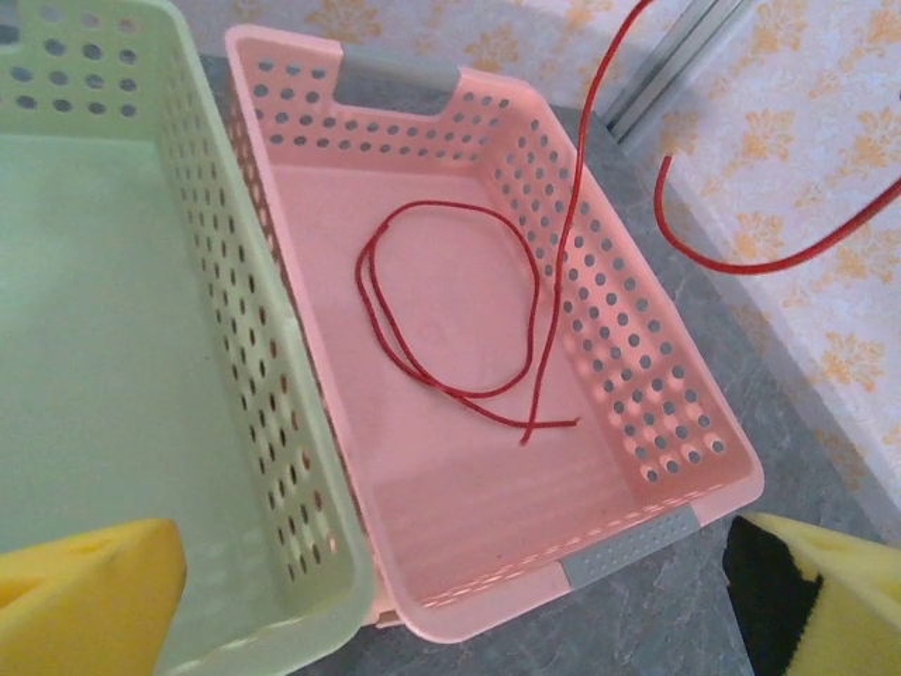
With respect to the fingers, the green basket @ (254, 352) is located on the left.
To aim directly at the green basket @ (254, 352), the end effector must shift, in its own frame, down.
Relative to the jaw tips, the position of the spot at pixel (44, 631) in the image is lower.
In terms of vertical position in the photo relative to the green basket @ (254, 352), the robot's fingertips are further down.
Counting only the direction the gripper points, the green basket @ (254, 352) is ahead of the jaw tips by 12.8 centimeters.
